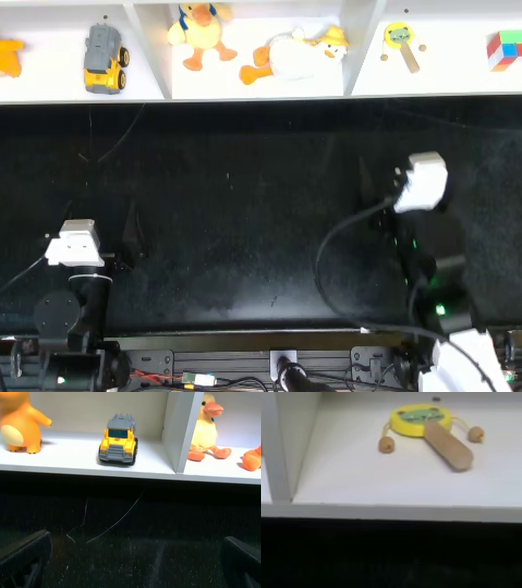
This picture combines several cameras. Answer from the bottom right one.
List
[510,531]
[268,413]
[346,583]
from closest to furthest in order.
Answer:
[268,413] < [346,583] < [510,531]

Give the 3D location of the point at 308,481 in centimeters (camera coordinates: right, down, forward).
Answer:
(-5.7, -0.6, 26.3)

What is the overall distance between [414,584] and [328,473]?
0.348 ft

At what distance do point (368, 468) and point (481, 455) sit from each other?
8.3 cm

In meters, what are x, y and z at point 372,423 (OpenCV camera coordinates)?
(-0.017, -0.054, 0.327)

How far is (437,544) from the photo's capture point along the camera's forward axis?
1.081ft

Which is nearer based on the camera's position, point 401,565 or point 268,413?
point 268,413

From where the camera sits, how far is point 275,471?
0.235m

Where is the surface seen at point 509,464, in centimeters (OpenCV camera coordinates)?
(8.0, -1.7, 28.8)

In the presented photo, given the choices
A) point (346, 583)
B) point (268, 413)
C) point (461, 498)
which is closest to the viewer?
point (268, 413)

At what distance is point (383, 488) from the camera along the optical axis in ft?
0.855

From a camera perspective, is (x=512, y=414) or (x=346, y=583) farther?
(x=512, y=414)

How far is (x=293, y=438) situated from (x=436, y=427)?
0.109m

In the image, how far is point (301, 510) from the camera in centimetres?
24.8

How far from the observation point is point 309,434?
0.304 meters

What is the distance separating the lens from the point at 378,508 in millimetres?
249

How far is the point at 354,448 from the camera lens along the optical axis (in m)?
0.297

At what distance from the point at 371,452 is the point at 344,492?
0.165 ft

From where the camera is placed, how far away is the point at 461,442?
0.281 metres

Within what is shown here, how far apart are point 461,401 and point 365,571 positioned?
0.567 ft

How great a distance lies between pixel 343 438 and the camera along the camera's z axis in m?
0.307

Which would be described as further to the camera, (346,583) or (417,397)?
(417,397)

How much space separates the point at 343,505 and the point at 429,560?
0.103 metres
